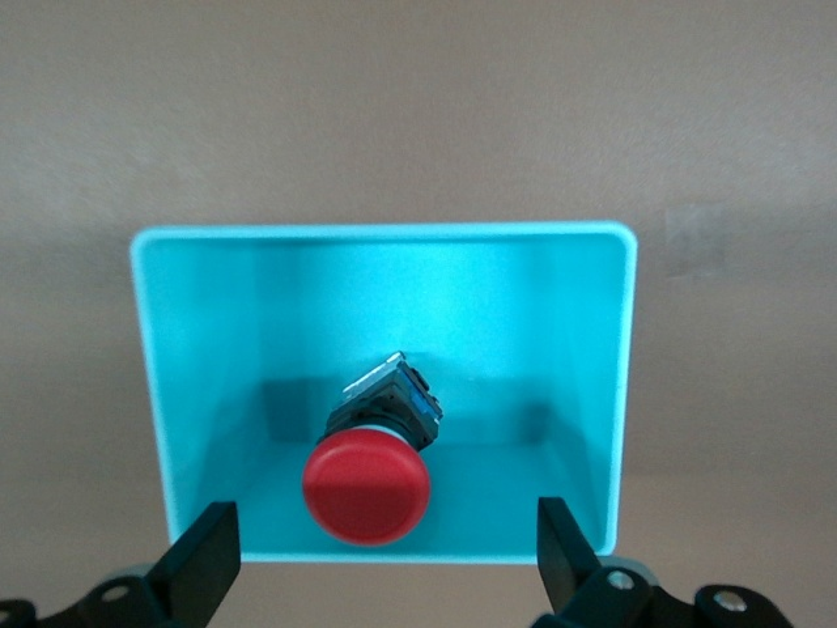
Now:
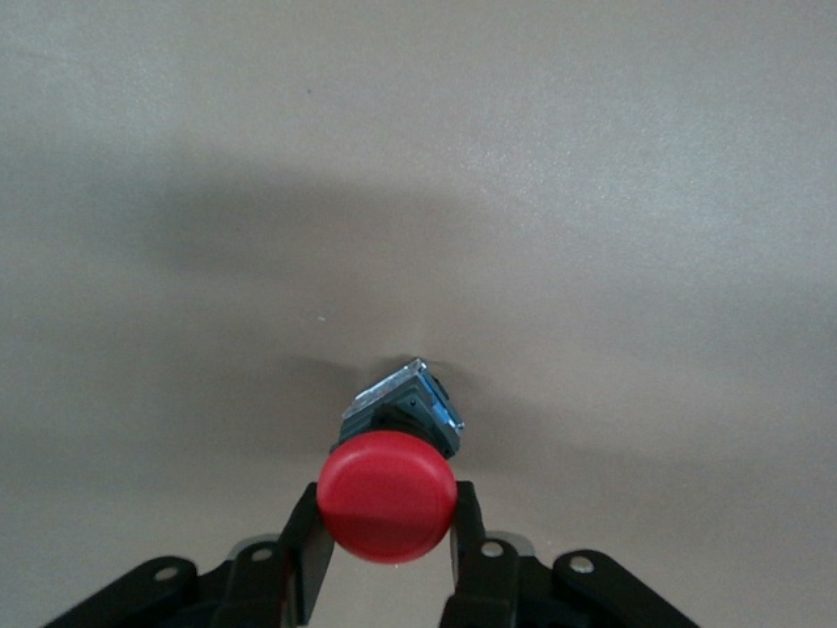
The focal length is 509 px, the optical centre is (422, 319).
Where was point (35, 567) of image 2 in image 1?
out of view
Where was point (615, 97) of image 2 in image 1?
out of view
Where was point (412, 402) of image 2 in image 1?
moved
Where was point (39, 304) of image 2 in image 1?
[781, 440]
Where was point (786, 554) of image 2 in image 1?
out of view
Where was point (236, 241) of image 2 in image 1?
out of view
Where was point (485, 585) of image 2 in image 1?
on the gripper
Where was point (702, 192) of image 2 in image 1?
out of view
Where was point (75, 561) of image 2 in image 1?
out of view
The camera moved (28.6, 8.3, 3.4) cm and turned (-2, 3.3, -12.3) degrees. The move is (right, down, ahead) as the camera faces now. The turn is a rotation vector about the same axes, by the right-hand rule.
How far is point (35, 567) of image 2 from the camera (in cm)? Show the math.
In image 1: out of view, so can't triangulate
Estimated depth ≈ 23.0 cm
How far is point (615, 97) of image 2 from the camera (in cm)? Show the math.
In image 1: out of view, so can't triangulate
Estimated depth ≈ 17.9 cm
